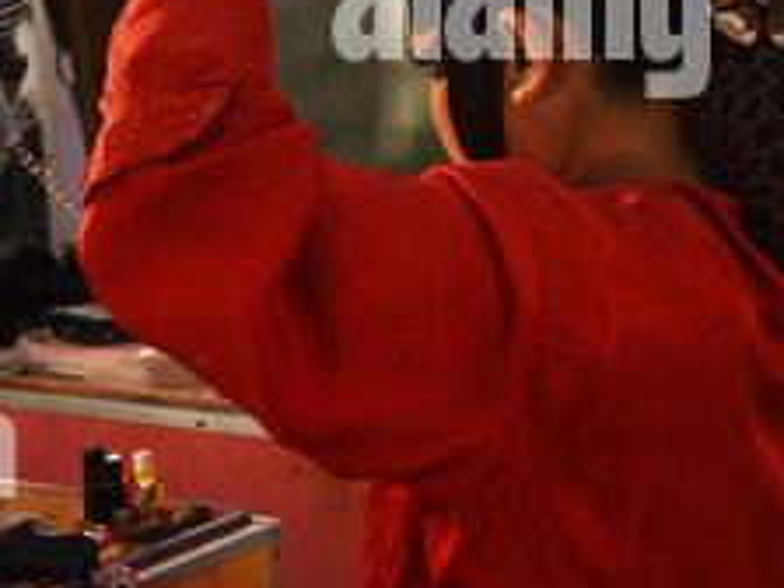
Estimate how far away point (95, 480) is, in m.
2.75
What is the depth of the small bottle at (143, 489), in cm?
277.1
